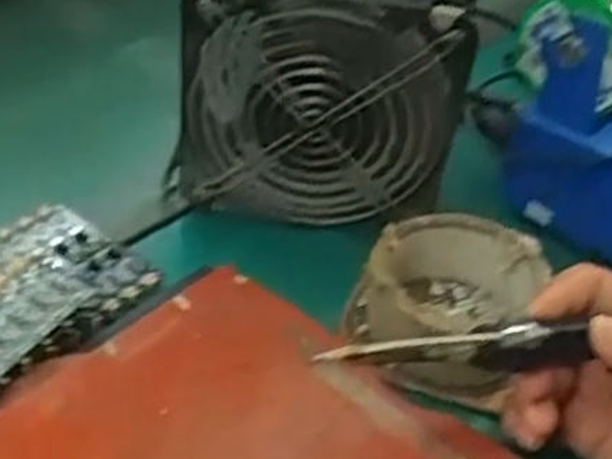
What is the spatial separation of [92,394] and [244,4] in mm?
208

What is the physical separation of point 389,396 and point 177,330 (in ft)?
0.34

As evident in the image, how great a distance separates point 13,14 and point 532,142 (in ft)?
1.48

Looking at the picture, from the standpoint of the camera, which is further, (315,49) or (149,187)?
(149,187)

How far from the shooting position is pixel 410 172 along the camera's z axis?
20.68 inches

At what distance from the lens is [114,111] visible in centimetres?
76.0

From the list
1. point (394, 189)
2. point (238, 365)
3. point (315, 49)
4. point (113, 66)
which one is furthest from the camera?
point (113, 66)

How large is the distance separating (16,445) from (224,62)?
22.7cm

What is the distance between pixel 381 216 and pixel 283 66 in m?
0.11

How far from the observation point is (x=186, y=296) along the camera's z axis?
454 mm

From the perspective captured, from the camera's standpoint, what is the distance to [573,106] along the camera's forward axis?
52.7cm

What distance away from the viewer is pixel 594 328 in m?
0.37

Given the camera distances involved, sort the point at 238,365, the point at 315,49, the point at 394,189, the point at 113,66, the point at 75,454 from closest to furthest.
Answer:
1. the point at 75,454
2. the point at 238,365
3. the point at 315,49
4. the point at 394,189
5. the point at 113,66

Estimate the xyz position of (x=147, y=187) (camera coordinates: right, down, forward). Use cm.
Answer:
(-13.8, -3.6, 80.1)

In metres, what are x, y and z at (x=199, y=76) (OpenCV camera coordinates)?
(-0.058, -0.082, 0.501)

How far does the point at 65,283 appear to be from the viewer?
46.2 centimetres

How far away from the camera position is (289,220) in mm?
553

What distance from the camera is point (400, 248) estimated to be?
495 mm

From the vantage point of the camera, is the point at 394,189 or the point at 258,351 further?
the point at 394,189

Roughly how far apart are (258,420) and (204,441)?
2.6cm

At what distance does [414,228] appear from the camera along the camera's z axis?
1.628ft

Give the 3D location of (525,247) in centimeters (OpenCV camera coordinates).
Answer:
(11.2, 0.9, 48.9)
